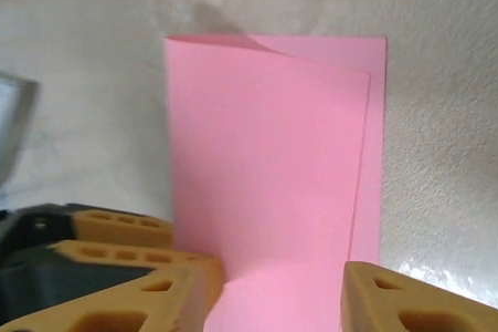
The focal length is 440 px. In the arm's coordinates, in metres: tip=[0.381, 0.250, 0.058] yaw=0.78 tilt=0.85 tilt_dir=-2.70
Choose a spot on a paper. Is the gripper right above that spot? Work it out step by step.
Paper: at (277, 116)
Going straight down, the gripper lands at: (396, 219)
Gap right in the image: about -0.049 m
Gap up in the image: about 0.023 m
Image right, in the arm's axes = (cos(yaw), sin(yaw)) = (cos(0.78), sin(0.78)) = (0.711, 0.703)
Image up, in the arm's axes = (-sin(yaw), cos(yaw)) = (-0.703, 0.711)
Move = gap right * image right + gap up * image up = -0.049 * (0.711, 0.703) + 0.023 * (-0.703, 0.711) = (-0.051, -0.018) m
Target = tip + move = (0.381, 0.250) + (-0.051, -0.018) = (0.330, 0.232) m
Length of the move = sqrt((-0.051)^2 + (-0.018)^2) = 0.054 m
Lined up (within 0.02 m)? 0.054 >= 0.02, so no
